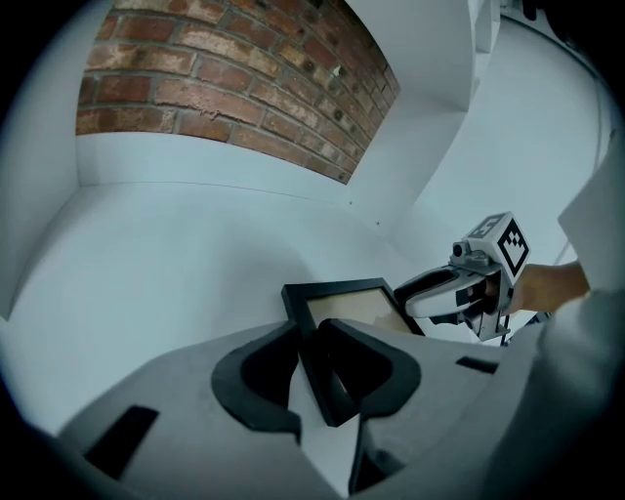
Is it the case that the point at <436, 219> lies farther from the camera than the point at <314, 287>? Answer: yes
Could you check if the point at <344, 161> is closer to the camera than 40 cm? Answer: no
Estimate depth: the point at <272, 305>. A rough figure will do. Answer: roughly 13 cm
